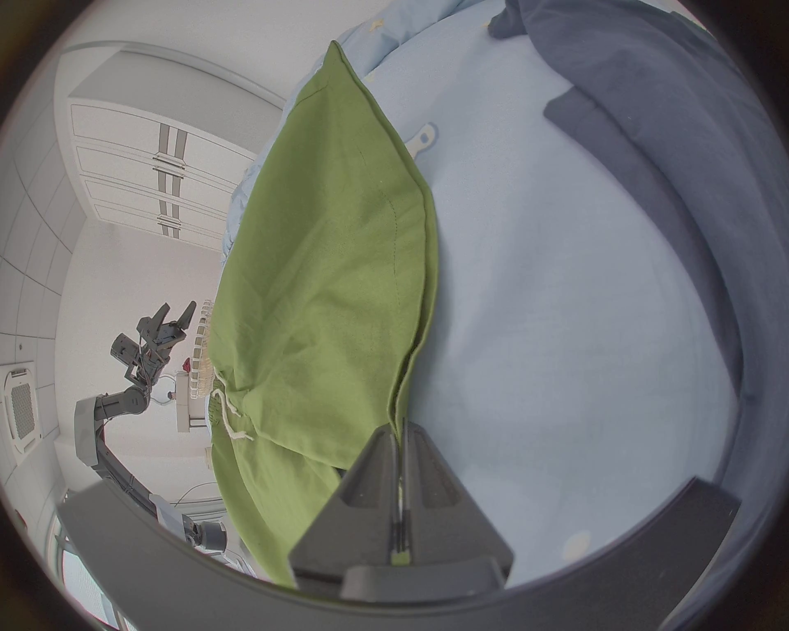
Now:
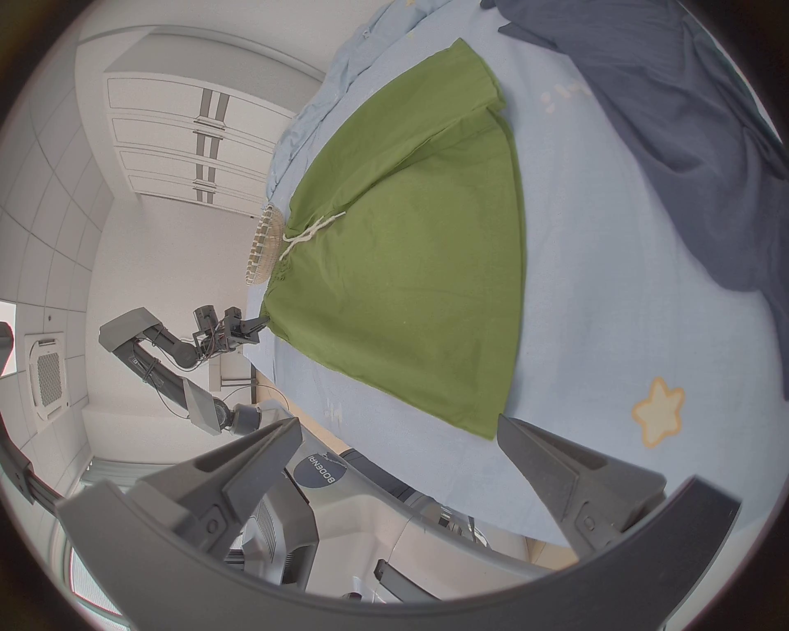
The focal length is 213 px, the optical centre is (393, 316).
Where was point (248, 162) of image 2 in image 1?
[210, 201]
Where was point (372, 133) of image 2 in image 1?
[276, 324]
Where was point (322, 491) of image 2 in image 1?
out of view
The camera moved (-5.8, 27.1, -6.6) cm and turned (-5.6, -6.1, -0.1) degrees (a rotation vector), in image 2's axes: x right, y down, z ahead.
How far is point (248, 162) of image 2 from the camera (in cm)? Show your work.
Match in image 1: (210, 201)
Lens distortion: too large to triangulate
Depth by eye ≈ 125.7 cm
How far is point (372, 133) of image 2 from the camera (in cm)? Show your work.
Match in image 1: (276, 324)
Lens distortion: too large to triangulate
Depth by eye ≈ 26.5 cm
